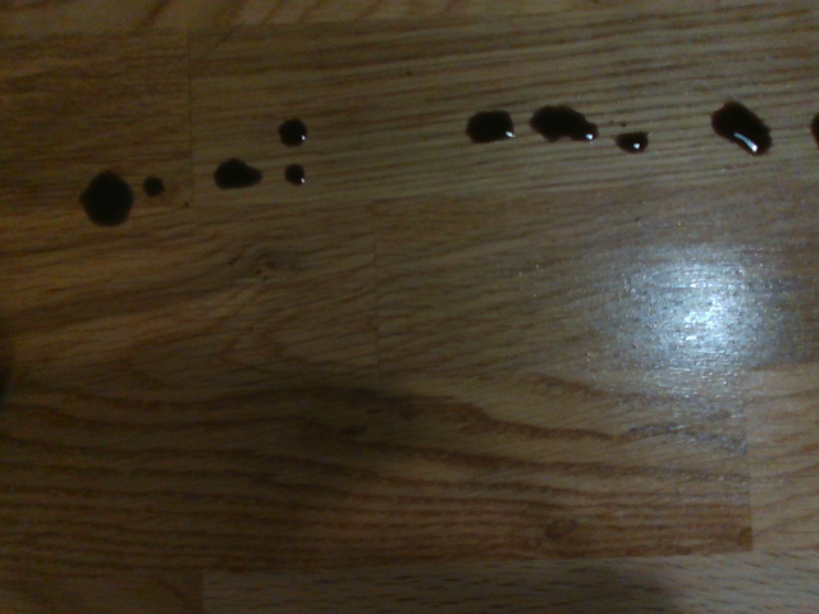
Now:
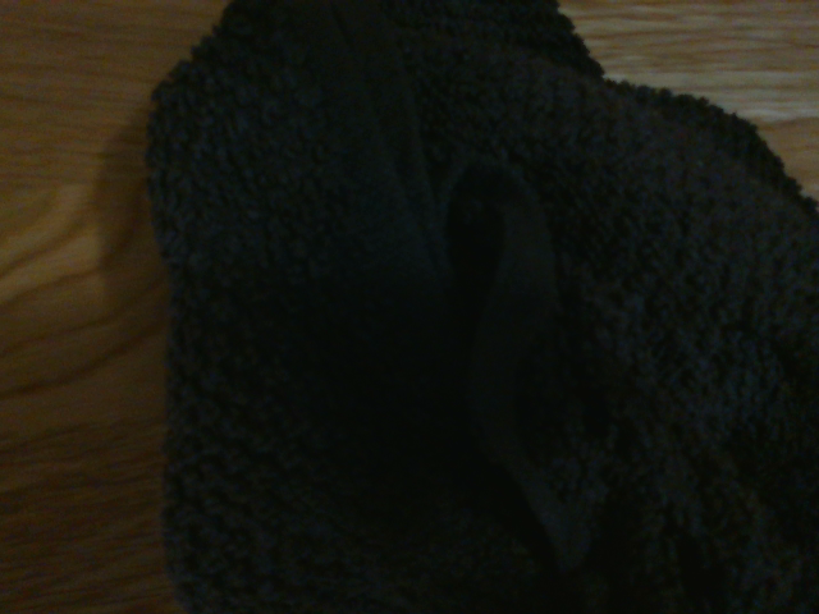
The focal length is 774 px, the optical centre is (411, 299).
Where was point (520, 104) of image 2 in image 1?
out of view
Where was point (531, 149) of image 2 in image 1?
out of view
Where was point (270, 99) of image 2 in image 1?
out of view
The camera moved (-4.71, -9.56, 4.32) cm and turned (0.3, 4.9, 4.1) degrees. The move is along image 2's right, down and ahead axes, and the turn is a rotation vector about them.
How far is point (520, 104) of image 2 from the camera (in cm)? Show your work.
Match in image 1: out of view, so can't triangulate
Estimated depth ≈ 14.8 cm
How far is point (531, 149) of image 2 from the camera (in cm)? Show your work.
Match in image 1: out of view, so can't triangulate
Estimated depth ≈ 14.7 cm
